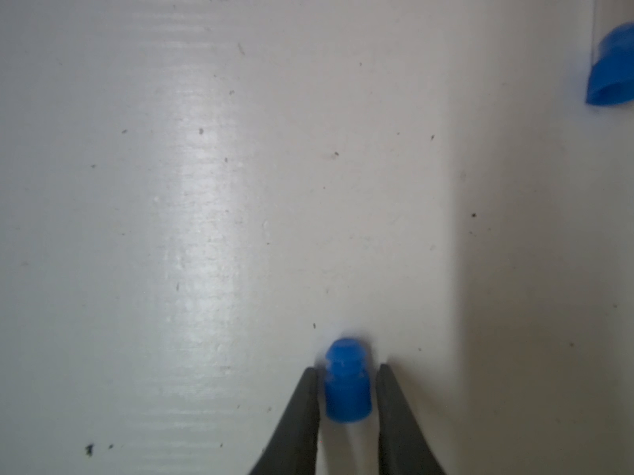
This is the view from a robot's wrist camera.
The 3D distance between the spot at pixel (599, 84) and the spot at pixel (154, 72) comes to 154mm.
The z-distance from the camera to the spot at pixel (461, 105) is 91mm.
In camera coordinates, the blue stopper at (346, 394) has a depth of 87mm.
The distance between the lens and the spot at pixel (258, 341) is 100mm.
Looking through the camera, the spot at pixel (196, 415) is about 103mm away.
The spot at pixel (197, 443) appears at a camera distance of 103mm.
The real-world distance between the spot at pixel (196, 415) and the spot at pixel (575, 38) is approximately 188mm.
